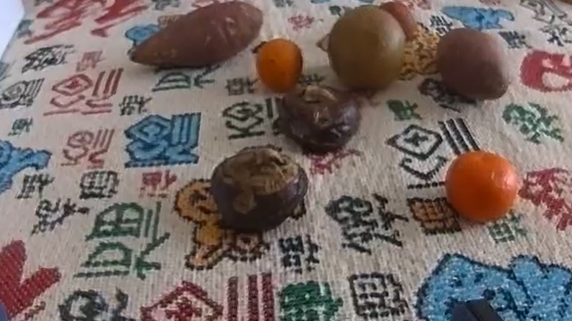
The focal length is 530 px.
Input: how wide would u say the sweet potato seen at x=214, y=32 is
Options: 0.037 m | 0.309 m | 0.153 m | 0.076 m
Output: 0.037 m
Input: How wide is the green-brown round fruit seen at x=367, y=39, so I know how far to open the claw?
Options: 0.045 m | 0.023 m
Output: 0.045 m
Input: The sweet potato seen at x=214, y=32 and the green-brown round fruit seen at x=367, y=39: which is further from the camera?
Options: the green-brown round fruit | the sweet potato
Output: the sweet potato
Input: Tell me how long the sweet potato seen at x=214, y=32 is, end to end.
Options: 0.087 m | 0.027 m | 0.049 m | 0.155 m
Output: 0.087 m
